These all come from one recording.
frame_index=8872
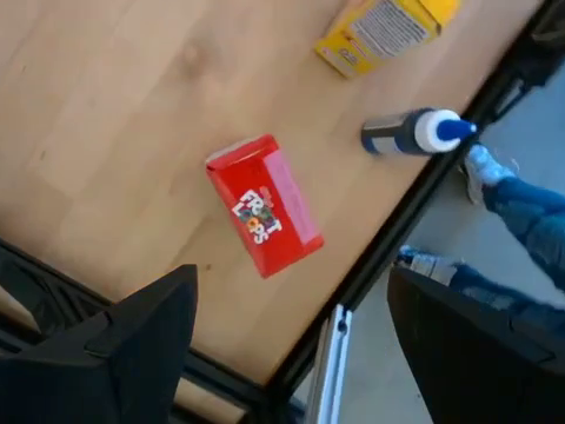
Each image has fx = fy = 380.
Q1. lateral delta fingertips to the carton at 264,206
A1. Left: 0.006 m.

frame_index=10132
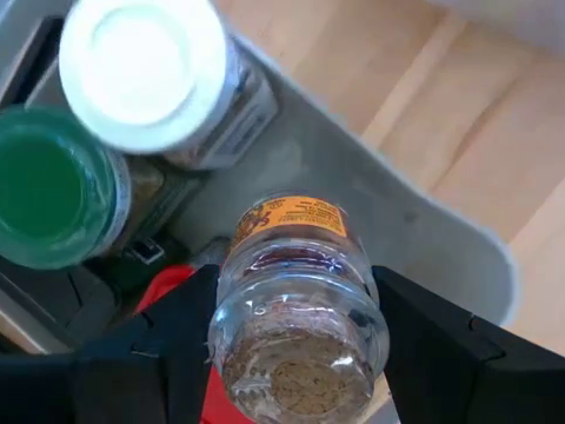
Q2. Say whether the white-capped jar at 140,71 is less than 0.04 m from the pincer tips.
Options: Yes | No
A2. No

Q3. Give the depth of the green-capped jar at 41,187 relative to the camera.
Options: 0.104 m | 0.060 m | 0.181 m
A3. 0.104 m

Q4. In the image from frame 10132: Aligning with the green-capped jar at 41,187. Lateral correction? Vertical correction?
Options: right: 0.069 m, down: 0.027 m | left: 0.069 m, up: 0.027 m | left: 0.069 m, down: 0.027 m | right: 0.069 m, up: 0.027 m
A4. left: 0.069 m, up: 0.027 m

